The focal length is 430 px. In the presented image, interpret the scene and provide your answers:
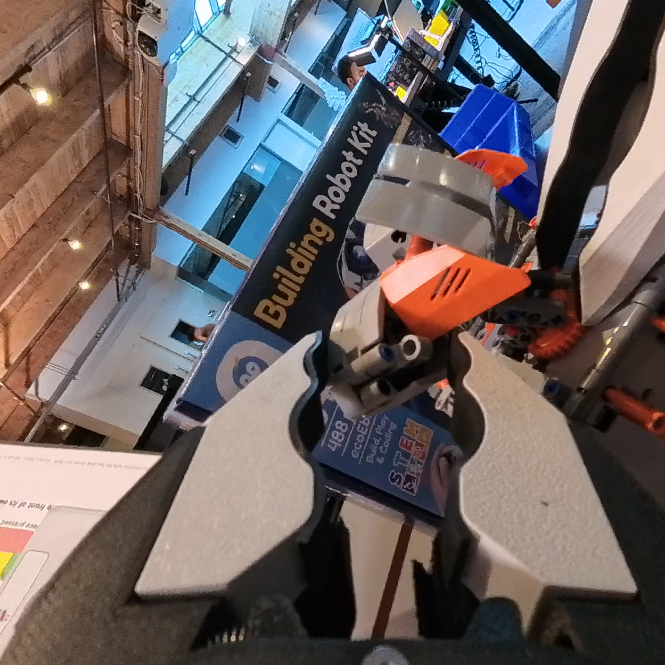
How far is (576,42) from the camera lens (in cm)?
14.7

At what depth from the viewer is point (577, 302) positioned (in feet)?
0.473

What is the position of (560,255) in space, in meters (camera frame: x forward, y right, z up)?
(0.163, 0.093, 0.030)

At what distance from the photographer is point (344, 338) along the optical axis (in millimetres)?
135

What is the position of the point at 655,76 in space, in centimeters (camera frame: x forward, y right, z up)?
(10.8, 8.5, 6.6)

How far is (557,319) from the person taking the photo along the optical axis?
150mm

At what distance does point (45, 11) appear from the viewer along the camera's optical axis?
3.896 m

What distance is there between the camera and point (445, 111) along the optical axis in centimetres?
299.9

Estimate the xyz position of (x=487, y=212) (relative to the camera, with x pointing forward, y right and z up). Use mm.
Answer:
(134, 51, 37)

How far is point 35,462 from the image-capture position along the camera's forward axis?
1.105ft

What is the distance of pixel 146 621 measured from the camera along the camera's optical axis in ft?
0.191

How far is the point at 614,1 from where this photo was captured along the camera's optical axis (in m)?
0.128
